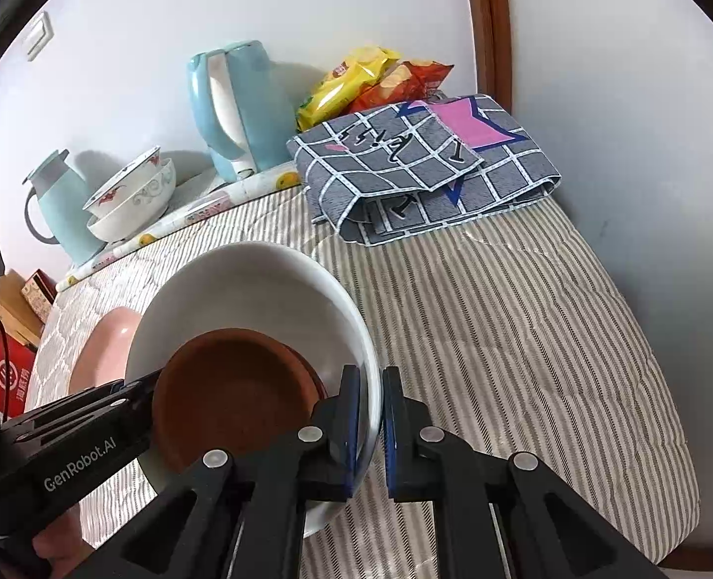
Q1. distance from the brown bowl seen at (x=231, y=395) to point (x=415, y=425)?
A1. about 8.0 cm

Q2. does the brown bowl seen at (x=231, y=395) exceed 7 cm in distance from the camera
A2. yep

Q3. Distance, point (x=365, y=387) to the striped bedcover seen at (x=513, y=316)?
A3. about 16.0 cm

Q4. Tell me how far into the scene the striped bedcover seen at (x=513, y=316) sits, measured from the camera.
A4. about 21.1 cm

